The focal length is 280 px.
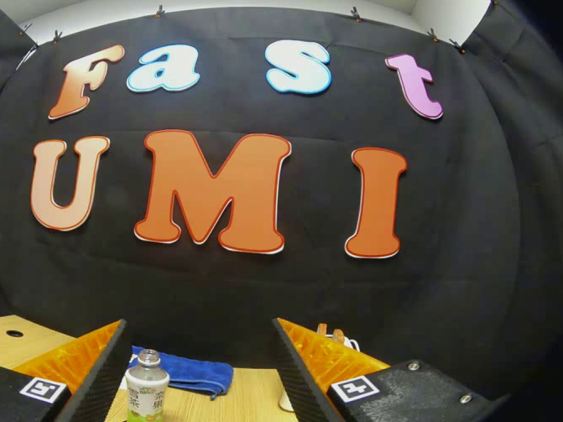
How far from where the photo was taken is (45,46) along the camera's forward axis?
0.654 m

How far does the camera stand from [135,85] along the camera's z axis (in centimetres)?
63.3

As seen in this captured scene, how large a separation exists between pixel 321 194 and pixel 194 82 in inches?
19.31

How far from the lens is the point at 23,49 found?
632 mm

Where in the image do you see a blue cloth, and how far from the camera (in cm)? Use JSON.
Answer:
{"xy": [188, 372], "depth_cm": 47.2}

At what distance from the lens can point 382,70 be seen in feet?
2.383

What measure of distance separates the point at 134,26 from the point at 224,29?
1.181 ft

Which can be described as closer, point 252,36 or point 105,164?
point 105,164

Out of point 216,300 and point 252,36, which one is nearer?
point 216,300

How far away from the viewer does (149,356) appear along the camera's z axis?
25.2 cm

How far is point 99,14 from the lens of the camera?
29.85 inches

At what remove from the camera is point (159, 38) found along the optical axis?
0.693 meters

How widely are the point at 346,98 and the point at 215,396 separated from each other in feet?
2.837

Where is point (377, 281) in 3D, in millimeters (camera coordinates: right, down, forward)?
(238, 182, 597)

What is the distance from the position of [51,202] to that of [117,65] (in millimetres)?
559

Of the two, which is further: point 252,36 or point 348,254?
point 252,36

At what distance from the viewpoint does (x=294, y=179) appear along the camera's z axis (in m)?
0.606

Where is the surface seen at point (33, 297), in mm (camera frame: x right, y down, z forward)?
(-672, 298, 487)
